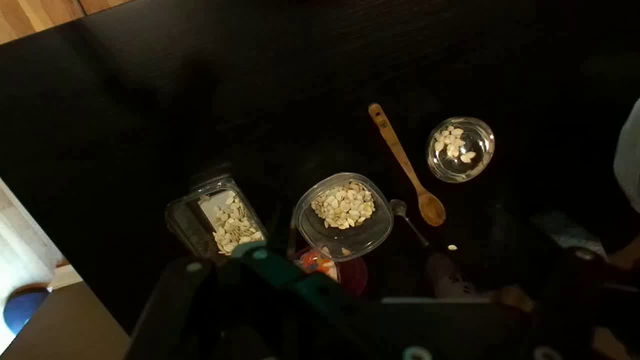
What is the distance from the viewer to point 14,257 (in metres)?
1.623

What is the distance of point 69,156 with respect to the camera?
2.100 ft

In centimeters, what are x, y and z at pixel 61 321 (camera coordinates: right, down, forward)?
(-97.9, 52.7, 138.0)

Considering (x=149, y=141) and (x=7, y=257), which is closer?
(x=149, y=141)

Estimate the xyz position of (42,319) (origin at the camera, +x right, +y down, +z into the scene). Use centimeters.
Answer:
(-108.5, 53.9, 142.5)

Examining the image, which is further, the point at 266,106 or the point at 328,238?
the point at 328,238

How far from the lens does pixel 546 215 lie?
0.798m

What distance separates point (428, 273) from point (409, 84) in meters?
0.423

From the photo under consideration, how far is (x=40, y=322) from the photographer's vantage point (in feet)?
4.633

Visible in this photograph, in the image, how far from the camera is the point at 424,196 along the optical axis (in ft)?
2.443

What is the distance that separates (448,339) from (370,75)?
584mm

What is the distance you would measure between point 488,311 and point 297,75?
567 mm

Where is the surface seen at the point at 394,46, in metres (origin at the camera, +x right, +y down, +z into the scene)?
(0.119, -0.222, 0.604)

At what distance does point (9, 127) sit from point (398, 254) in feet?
2.484

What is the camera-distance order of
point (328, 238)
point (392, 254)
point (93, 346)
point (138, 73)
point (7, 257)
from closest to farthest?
point (138, 73)
point (328, 238)
point (392, 254)
point (93, 346)
point (7, 257)

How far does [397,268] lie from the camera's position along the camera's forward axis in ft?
2.713

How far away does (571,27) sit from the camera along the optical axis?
2.038 feet

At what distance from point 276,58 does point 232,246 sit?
371 mm

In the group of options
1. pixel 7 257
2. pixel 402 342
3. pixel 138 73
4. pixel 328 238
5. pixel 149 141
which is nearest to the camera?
pixel 402 342

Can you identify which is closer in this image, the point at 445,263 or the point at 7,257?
the point at 445,263

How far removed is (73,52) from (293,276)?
0.640 meters

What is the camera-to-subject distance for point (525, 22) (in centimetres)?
60.9

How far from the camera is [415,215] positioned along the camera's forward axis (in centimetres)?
76.5
